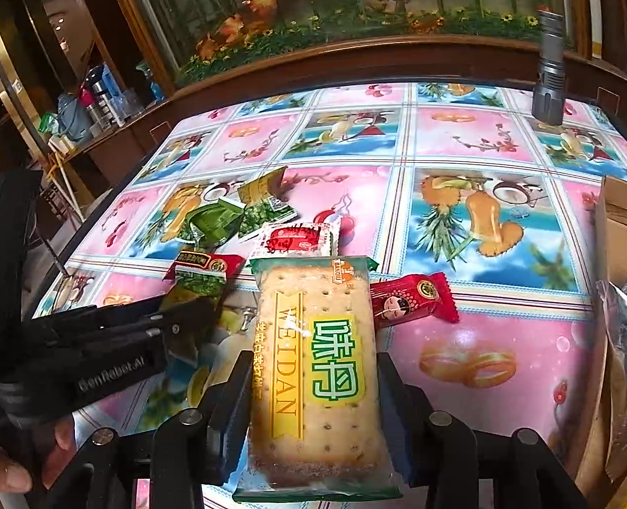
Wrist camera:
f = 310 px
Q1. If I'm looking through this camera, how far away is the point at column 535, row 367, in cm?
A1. 12.2 centimeters or so.

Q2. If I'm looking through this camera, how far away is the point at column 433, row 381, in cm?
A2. 13.7 centimeters or so.

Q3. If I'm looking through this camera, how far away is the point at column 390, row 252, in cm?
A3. 20.2 centimeters or so.

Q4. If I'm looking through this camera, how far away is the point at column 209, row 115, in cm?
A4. 51.7 centimeters or so.

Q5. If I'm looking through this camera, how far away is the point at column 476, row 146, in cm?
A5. 26.5 centimeters or so.

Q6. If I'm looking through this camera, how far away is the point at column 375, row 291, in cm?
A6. 16.2 centimeters or so.

